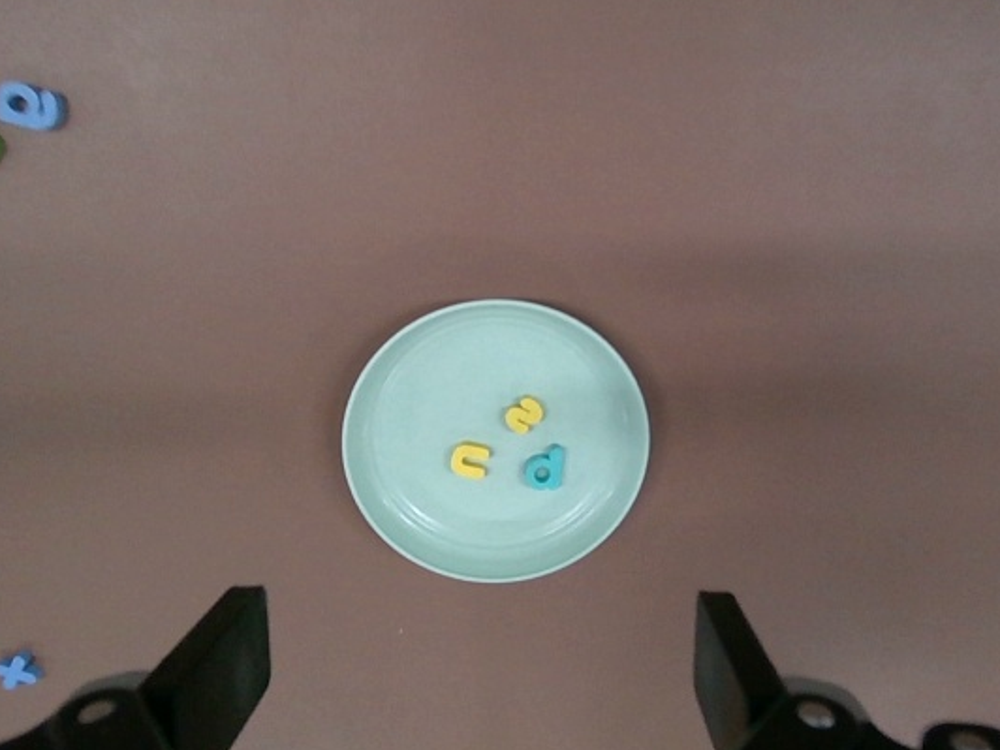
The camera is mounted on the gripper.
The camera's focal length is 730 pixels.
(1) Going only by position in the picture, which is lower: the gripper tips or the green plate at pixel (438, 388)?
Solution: the gripper tips
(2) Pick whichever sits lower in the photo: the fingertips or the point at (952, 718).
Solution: the point at (952, 718)
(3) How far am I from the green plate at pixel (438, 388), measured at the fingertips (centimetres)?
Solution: 32.3 cm
